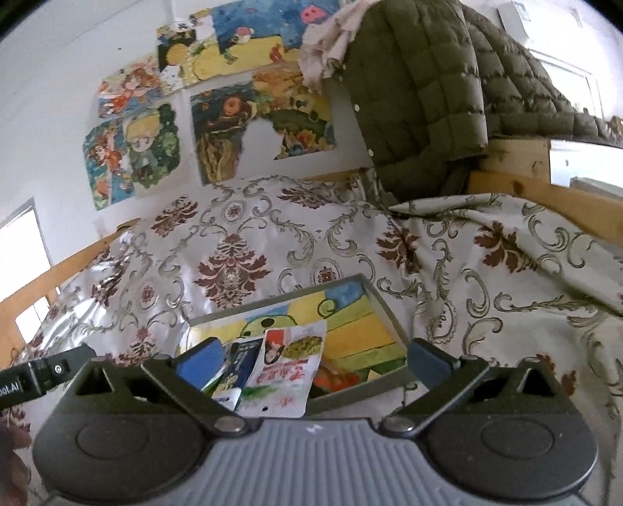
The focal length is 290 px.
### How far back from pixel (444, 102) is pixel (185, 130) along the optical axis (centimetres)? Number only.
47

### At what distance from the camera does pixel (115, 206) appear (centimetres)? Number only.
102

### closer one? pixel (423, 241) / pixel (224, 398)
pixel (224, 398)

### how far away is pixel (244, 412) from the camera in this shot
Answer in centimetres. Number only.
29

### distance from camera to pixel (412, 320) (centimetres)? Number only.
39

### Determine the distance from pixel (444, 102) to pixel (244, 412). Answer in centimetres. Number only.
64

